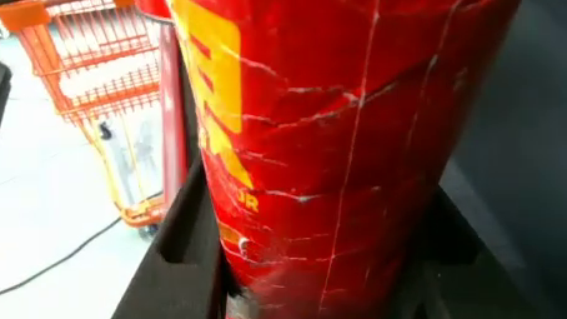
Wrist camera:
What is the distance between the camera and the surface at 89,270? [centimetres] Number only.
121.0
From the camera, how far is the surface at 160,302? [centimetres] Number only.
7.4
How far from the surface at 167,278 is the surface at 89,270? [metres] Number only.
1.298
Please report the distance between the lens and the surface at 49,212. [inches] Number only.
54.7
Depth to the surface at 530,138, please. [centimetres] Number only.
24.7
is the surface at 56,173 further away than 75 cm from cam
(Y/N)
Y
